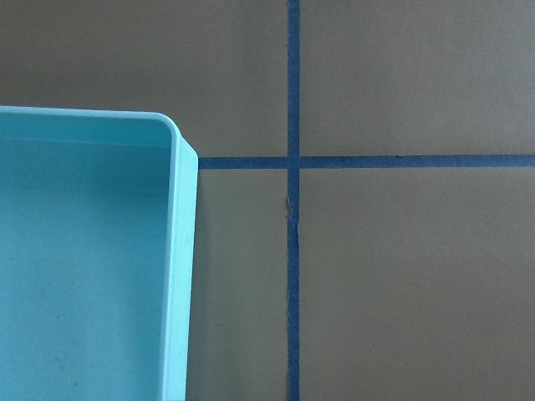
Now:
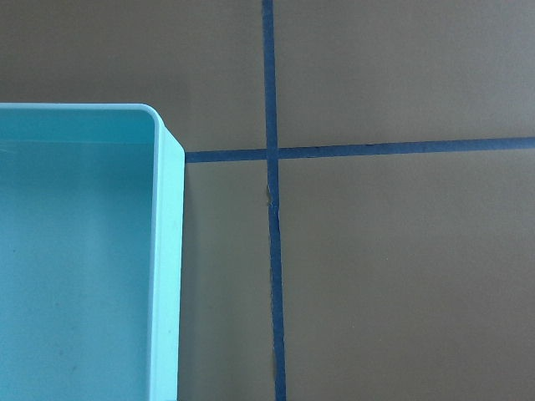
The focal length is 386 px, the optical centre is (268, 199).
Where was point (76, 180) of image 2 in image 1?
[78, 183]
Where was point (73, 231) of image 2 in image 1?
[74, 239]
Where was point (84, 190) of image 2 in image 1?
[87, 195]
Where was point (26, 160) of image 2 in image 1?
[23, 160]
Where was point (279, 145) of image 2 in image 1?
[301, 154]
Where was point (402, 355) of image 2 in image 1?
[423, 381]
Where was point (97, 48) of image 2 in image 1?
[103, 38]
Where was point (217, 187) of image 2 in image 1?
[232, 197]
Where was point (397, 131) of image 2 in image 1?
[430, 143]
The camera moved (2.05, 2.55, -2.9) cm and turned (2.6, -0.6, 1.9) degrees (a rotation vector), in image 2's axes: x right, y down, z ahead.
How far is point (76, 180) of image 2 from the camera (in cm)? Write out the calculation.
In image 1: (78, 183)
Lens distortion: small
With the camera's turn undone = (78, 183) rotated by (-2.6, 0.6, -1.9) degrees = (83, 207)
Shift in y = 207 − 180 = 27 px
Pixels from centre = 207 − 199 = 8 px
Depth = (focal length × move down − pixels from centre × move ahead) / shift = (386 × 2.55 − 8 × (-2.9)) / 27 = (984.3 − (-23.2)) / 27 = 1007.5 / 27 = 37.3 cm
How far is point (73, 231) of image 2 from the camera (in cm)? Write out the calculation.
In image 1: (74, 239)
Lens distortion: small
With the camera's turn undone = (74, 239) rotated by (-2.6, 0.6, -1.9) degrees = (80, 263)
Shift in y = 263 − 231 = 32 px
Pixels from centre = 263 − 199 = 64 px
Depth = (focal length × move down − pixels from centre × move ahead) / shift = (386 × 2.55 − 64 × (-2.9)) / 32 = (984.3 − (-185.6)) / 32 = 1169.9 / 32 = 36.6 cm
